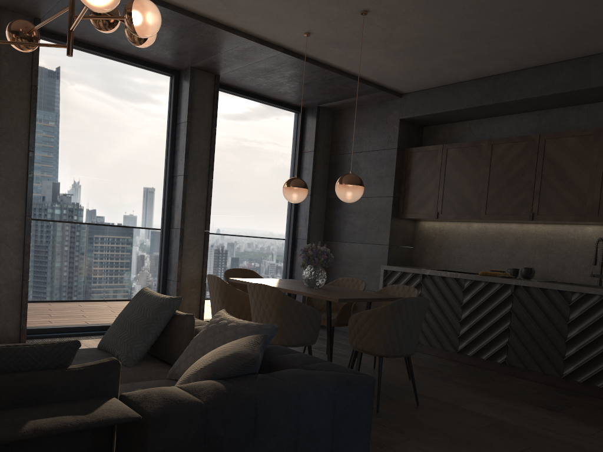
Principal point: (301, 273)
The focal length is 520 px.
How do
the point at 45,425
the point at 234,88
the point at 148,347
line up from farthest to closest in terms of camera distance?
the point at 234,88 → the point at 148,347 → the point at 45,425

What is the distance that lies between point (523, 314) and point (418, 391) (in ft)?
4.99

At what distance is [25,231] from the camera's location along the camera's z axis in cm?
485

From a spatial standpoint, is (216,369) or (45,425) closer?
(45,425)

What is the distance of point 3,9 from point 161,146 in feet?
6.27

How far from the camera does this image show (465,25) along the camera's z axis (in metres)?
4.32

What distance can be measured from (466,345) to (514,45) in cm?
294

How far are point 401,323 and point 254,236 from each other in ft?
11.9

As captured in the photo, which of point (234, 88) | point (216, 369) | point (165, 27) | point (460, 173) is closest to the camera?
point (216, 369)

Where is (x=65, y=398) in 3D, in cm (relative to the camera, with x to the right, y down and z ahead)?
(-77, 41, 170)

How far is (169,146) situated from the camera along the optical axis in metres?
5.97

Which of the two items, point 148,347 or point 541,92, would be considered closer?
point 148,347

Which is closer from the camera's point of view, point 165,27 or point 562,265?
point 165,27

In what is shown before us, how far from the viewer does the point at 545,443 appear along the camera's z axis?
3.32 metres

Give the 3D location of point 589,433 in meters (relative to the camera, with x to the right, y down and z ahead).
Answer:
(1.98, 1.10, 3.58)

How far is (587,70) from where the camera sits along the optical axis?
475 centimetres

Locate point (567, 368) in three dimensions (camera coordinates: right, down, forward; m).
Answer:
(2.43, 0.87, 4.76)

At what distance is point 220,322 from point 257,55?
11.5ft

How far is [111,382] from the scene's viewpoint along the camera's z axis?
181 cm

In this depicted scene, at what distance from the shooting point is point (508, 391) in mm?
4554

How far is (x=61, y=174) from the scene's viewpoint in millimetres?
5277

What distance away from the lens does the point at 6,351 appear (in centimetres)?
163

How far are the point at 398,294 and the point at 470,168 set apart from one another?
1.93 metres
